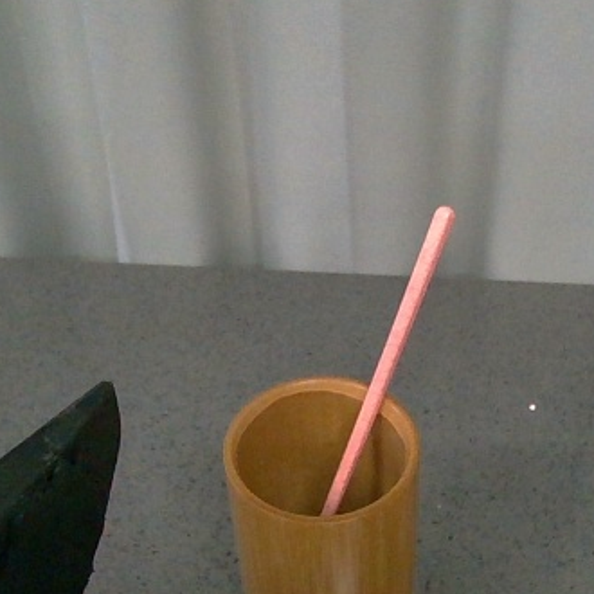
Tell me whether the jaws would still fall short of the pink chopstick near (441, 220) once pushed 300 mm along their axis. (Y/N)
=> N
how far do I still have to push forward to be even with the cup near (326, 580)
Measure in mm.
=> About 98 mm
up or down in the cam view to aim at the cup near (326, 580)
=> Down
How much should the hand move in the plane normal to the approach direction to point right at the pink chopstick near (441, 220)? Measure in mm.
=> Right: 32 mm, down: 67 mm
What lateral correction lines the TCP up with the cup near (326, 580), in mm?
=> Left: 14 mm
